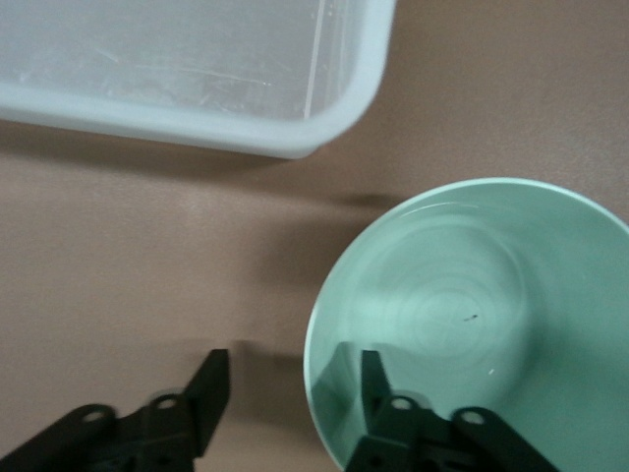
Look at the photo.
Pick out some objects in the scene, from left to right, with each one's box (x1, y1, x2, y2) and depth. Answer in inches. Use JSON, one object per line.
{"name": "clear plastic container", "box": [0, 0, 395, 158], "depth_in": 6.1}
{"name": "mint green bowl", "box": [305, 178, 629, 472], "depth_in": 6.5}

